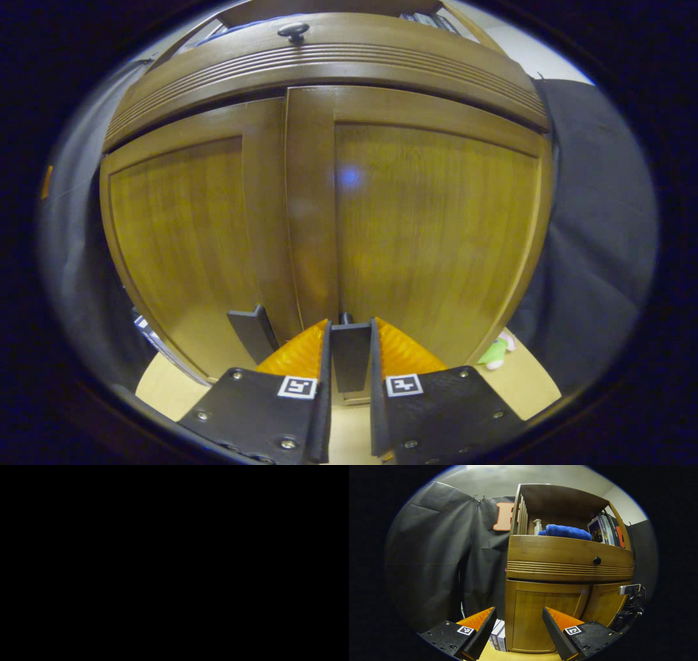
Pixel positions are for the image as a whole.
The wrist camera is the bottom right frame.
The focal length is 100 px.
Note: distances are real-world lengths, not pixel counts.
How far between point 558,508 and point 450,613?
109.2 centimetres

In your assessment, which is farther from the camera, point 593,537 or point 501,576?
point 501,576

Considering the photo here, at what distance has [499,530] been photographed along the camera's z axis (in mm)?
652

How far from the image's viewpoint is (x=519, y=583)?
267 millimetres

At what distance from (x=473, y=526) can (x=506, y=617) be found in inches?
28.29

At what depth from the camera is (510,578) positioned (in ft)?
0.90

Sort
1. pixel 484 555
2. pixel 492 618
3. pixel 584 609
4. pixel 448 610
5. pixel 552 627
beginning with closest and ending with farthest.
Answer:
pixel 552 627 → pixel 492 618 → pixel 584 609 → pixel 448 610 → pixel 484 555

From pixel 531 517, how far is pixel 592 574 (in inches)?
23.90

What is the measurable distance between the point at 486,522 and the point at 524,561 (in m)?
0.63

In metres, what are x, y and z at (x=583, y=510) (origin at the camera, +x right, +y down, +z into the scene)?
(0.422, -0.414, 0.449)

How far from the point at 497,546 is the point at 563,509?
56.5cm

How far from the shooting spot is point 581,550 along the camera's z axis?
23.8 cm

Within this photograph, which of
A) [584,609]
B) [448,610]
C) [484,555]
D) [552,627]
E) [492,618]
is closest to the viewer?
[552,627]

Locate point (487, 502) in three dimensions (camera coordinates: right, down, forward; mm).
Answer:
(-331, -670, 667)

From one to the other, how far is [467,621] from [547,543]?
26.9cm

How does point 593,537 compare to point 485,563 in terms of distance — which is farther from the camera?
point 485,563

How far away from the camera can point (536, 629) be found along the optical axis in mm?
262

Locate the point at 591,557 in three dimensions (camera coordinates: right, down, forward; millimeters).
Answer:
(208, -23, 231)

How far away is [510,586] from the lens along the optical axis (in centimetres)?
27.0

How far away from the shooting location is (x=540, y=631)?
0.26 metres

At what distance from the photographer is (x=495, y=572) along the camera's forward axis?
643 millimetres

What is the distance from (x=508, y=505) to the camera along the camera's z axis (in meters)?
0.66

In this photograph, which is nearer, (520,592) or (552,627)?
(552,627)
